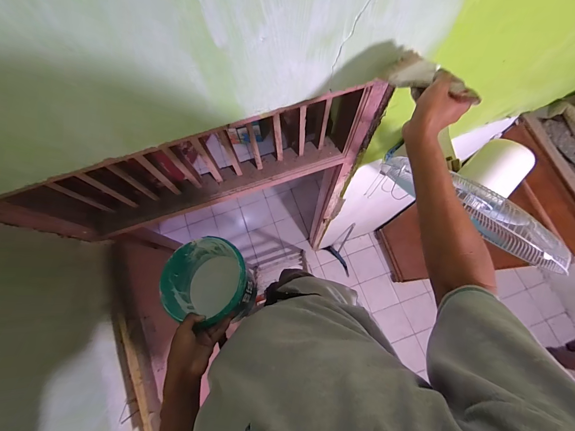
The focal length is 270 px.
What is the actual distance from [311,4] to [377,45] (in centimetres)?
15.7

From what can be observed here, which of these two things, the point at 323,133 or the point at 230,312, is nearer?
the point at 230,312

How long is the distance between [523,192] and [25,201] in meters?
1.52

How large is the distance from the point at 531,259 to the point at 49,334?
3.673ft

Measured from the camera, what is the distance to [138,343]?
79.0 centimetres

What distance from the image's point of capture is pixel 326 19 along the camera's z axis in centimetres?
36.7

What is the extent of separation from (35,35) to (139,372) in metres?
0.81

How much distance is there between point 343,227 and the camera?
2784mm

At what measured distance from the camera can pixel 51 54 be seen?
0.31 m

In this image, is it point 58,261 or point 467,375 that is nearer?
point 467,375

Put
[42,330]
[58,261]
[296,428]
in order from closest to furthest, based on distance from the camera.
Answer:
[296,428]
[42,330]
[58,261]

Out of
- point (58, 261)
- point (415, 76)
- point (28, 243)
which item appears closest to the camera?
point (415, 76)

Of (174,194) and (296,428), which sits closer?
(296,428)

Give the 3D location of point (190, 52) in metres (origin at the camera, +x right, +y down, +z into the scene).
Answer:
(-0.126, -0.211, 0.345)

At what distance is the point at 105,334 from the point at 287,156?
75.4 cm

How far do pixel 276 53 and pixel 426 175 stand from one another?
28.1 centimetres

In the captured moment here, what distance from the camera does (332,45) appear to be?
0.41 meters

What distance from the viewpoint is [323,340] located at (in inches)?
12.81

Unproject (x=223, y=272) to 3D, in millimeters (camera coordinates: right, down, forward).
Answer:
(-166, 146, 684)

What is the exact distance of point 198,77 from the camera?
39.1 centimetres

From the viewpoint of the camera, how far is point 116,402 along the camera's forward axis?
2.359ft

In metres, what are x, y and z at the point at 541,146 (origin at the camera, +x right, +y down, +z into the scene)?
(0.883, -0.241, 0.922)

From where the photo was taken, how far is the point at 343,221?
9.097ft
